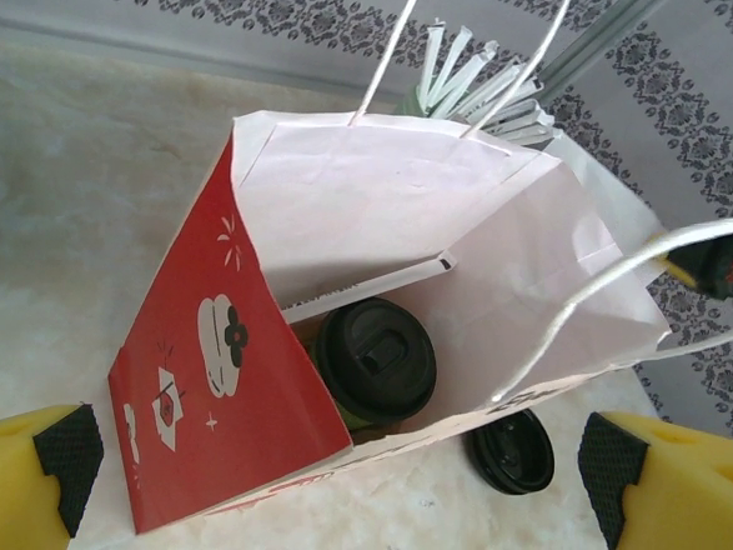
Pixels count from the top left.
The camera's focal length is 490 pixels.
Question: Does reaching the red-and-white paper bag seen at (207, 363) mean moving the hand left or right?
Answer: left

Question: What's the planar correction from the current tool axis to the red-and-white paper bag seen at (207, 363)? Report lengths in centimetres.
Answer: 5.4 to the left, 5.7 down

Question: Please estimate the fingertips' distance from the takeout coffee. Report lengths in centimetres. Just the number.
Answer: 23.2

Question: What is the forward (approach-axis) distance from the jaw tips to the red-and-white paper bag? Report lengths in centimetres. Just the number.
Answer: 9.2

